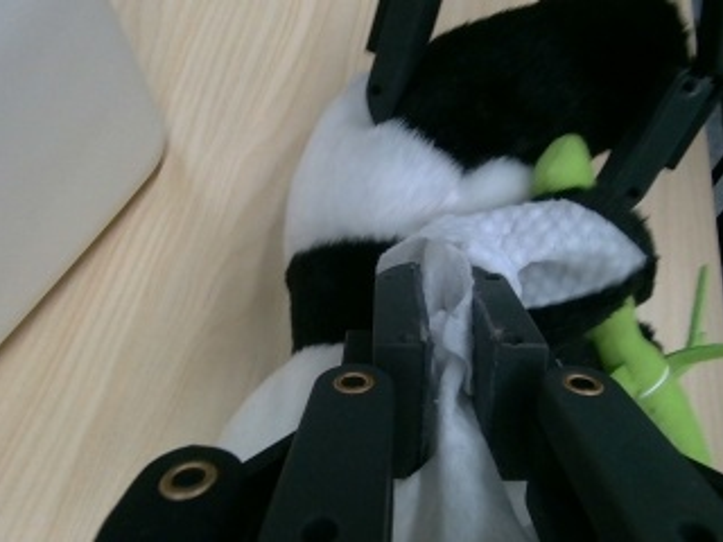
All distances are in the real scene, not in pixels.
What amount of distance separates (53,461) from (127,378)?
0.137 ft

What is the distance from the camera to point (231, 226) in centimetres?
25.5

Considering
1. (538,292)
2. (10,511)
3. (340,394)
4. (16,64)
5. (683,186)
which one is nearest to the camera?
(340,394)

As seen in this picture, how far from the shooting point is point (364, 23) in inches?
12.41

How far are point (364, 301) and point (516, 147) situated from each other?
0.054m

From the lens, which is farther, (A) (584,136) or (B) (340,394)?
(A) (584,136)

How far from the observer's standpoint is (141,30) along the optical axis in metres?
0.307

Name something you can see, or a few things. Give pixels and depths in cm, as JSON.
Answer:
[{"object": "white wipe", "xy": [529, 242], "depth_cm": 9.8}]

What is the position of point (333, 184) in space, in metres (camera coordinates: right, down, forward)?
(-0.008, -0.024, 0.137)

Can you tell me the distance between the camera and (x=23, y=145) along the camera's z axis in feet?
0.594

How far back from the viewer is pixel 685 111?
109 mm

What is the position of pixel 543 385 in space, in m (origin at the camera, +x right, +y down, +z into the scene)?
(0.026, 0.016, 0.069)

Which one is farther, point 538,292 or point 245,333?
point 245,333

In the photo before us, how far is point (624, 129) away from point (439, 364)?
0.306 feet

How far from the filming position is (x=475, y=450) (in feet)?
0.247

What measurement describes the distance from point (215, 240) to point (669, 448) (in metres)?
0.228

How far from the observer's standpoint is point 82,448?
0.213 metres

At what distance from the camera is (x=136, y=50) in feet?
0.984
